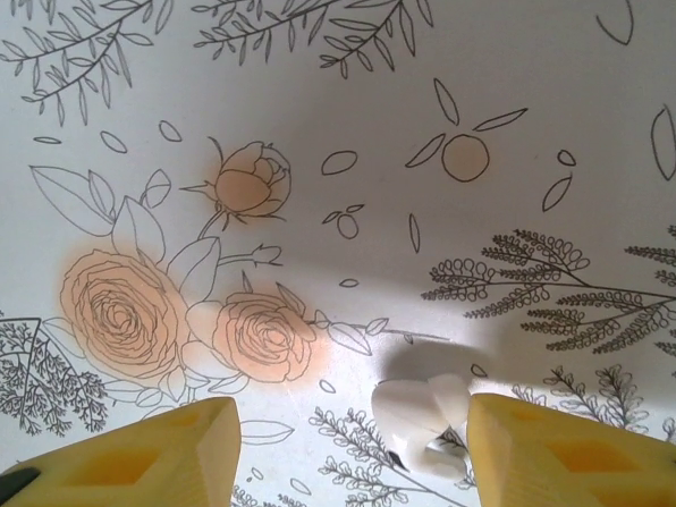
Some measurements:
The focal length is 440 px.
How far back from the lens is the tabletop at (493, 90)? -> around 81 mm
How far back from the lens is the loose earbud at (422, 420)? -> around 99 mm
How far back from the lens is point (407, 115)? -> around 87 mm
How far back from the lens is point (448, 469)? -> around 110 mm
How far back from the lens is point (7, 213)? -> around 120 mm
